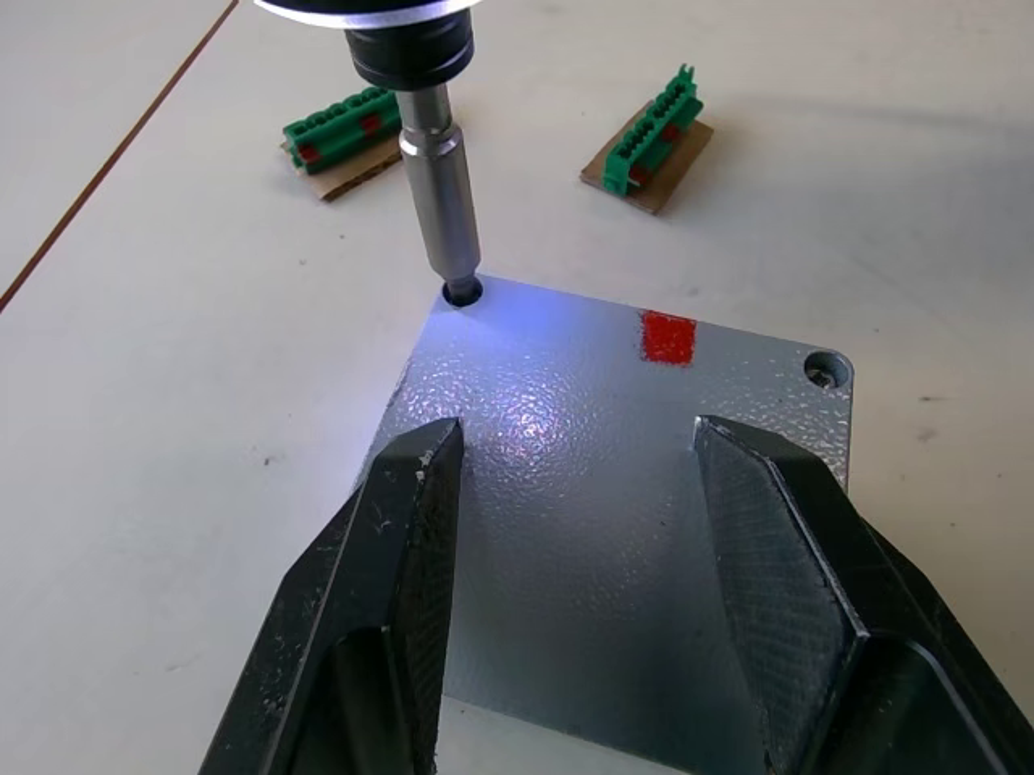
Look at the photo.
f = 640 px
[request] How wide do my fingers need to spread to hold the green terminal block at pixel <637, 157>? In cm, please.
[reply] 1.3 centimetres.
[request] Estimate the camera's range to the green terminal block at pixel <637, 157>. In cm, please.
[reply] 19.1 centimetres.
